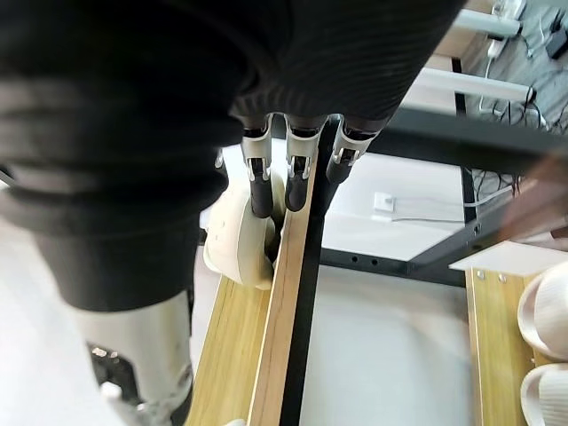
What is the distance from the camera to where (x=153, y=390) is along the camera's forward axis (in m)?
0.067

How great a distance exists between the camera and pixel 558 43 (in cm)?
82.7

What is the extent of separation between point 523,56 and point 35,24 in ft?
4.726

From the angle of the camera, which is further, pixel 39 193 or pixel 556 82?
pixel 556 82

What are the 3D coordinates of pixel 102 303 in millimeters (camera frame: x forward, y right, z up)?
(54, -35, -16)

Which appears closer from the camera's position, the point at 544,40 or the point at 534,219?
the point at 534,219

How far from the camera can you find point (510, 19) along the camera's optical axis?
1033 millimetres

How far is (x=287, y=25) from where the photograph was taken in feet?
0.159

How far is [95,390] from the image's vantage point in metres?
0.393

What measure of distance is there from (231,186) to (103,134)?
0.146m

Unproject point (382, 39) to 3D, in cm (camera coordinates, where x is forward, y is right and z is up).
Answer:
(5.3, 2.1, 3.6)

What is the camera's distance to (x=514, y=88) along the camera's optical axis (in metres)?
0.959

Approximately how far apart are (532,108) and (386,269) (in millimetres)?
904

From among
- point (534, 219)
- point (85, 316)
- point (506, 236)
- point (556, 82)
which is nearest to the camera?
point (85, 316)

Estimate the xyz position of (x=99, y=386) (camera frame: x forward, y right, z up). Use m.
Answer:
(0.065, -0.043, -0.040)

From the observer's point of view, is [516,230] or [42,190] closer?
[42,190]

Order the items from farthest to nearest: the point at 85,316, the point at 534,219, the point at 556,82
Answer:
the point at 556,82
the point at 534,219
the point at 85,316

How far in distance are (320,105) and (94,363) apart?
87mm

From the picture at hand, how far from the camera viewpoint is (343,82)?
65 millimetres

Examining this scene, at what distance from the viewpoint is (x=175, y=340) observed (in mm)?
67

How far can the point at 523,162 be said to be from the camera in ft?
0.520

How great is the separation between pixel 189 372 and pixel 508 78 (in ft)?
4.688

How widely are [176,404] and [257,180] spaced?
4.22 inches
